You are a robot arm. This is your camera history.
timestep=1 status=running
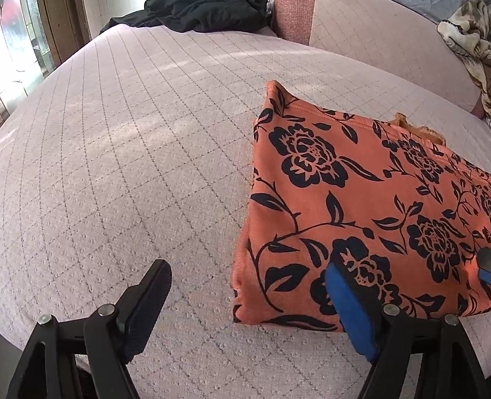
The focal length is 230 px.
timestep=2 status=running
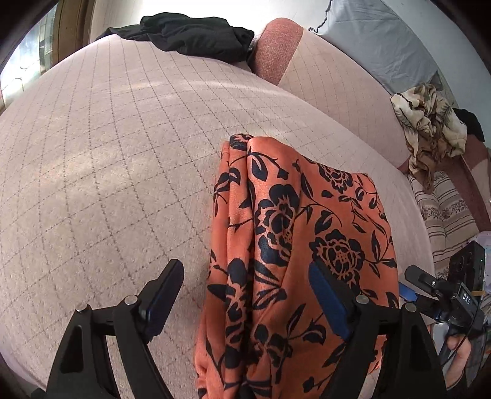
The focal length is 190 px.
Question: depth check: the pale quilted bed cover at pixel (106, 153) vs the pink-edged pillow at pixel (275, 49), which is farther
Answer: The pink-edged pillow

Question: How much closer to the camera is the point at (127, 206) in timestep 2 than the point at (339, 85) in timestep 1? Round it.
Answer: 0.21 m

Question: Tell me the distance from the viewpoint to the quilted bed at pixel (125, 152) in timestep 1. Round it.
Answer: Around 0.21 m

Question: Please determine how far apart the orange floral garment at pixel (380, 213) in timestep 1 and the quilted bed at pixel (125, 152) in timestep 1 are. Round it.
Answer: Around 0.25 m

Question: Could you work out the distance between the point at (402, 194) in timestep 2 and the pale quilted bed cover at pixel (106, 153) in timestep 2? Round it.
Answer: Around 0.66 m

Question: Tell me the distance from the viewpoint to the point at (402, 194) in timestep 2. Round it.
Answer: Around 0.42 m

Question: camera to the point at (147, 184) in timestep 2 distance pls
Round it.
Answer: Around 0.14 m

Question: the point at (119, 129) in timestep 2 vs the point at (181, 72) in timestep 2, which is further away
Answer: The point at (181, 72) in timestep 2

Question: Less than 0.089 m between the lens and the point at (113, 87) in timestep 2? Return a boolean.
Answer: False

